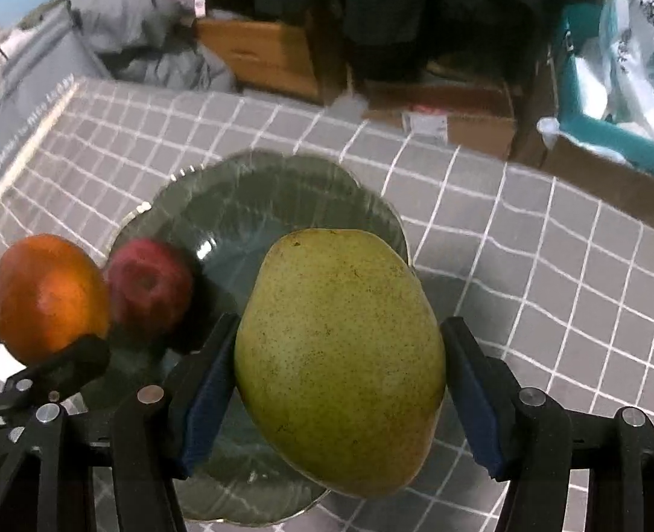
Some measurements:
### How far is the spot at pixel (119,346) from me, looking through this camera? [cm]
Somewhere near 24.4 centimetres.

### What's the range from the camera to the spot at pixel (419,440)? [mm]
Its depth is about 88 millimetres.

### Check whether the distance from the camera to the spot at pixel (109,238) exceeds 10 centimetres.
yes

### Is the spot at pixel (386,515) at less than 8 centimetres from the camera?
no

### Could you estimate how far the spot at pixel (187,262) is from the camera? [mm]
Roughly 274 millimetres from the viewpoint.

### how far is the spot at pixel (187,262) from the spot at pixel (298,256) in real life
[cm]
Approximately 20.3 centimetres.

